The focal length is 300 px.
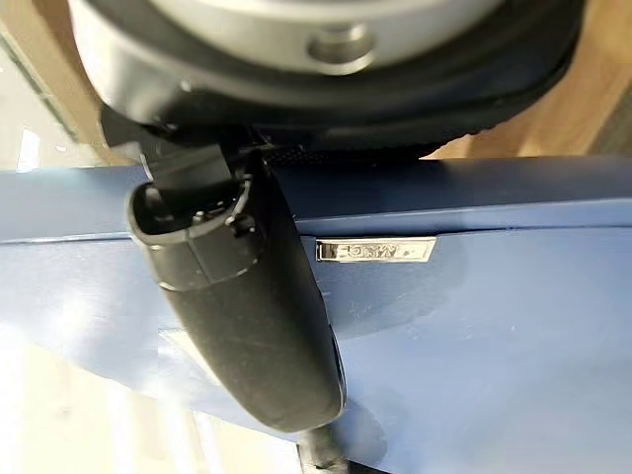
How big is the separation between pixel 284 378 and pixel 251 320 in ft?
0.070

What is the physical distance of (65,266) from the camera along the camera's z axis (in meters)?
0.094

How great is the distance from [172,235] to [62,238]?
0.059 meters

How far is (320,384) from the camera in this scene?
0.079 metres

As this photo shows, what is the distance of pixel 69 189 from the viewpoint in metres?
0.099

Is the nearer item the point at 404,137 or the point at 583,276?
the point at 404,137

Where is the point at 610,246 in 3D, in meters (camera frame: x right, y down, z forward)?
(0.085, 0.000, 0.085)

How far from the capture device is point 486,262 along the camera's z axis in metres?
0.089

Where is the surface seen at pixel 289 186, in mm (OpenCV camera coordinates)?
(-7, -19, 91)

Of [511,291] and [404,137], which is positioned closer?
[404,137]

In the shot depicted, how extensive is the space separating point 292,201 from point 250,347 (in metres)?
0.042

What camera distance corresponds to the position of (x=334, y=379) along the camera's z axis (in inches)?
3.26

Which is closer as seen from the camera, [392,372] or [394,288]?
[394,288]

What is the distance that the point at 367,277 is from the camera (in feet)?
0.305

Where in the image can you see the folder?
[493, 335]

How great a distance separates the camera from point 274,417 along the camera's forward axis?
8.3 centimetres

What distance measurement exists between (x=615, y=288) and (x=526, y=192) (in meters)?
0.050

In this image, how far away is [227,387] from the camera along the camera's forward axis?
0.076 metres
